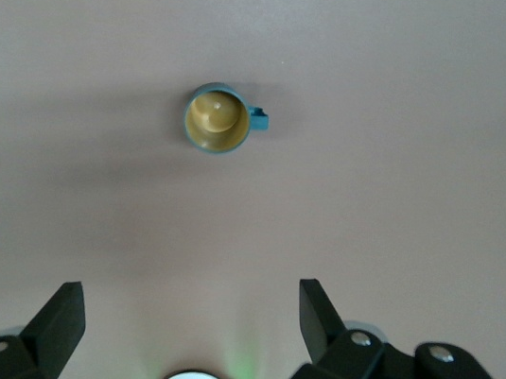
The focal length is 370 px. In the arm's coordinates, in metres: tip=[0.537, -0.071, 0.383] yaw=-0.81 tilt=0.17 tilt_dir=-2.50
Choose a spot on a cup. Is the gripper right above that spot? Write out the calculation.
Cup: pixel (220, 119)
Where the gripper would land: (211, 120)
Gap right in the image: about 0.015 m
Gap up in the image: about 0.002 m
Image right, in the arm's axes = (cos(yaw), sin(yaw)) = (cos(-0.81), sin(-0.81)) = (0.689, -0.724)
Image up, in the arm's axes = (-sin(yaw), cos(yaw)) = (0.724, 0.689)
Move = gap right * image right + gap up * image up = 0.015 * (0.689, -0.724) + 0.002 * (0.724, 0.689) = (0.012, -0.009) m
New position = tip + move = (0.537, -0.071) + (0.012, -0.009) = (0.549, -0.080) m
Distance to move = sqrt(0.012^2 + (-0.009)^2) = 0.015 m
Lined up (within 0.02 m)? 0.015 < 0.02, so yes
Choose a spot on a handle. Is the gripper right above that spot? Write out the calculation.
Handle: pixel (258, 118)
Where the gripper would land: (211, 120)
Gap right in the image: about 0.065 m
Gap up in the image: about 0.010 m
Image right, in the arm's axes = (cos(yaw), sin(yaw)) = (cos(-0.81), sin(-0.81)) = (0.689, -0.724)
Image up, in the arm's axes = (-sin(yaw), cos(yaw)) = (0.724, 0.689)
Move = gap right * image right + gap up * image up = 0.065 * (0.689, -0.724) + 0.010 * (0.724, 0.689) = (0.052, -0.040) m
New position = tip + move = (0.537, -0.071) + (0.052, -0.040) = (0.589, -0.111) m
Distance to move = sqrt(0.052^2 + (-0.040)^2) = 0.066 m
Lined up (within 0.02 m)? 0.066 >= 0.02, so no
